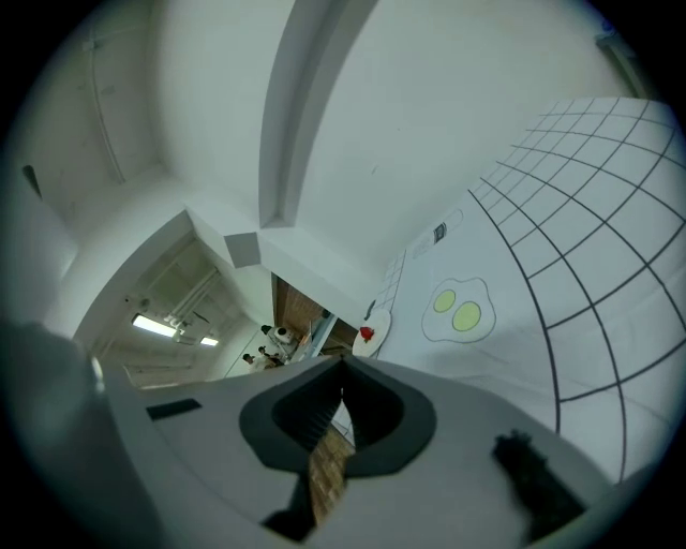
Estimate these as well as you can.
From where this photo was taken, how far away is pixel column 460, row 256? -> roughly 27.4 cm
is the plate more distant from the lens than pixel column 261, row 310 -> nope
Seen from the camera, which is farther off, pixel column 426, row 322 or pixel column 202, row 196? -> pixel column 202, row 196
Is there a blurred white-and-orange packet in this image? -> nope
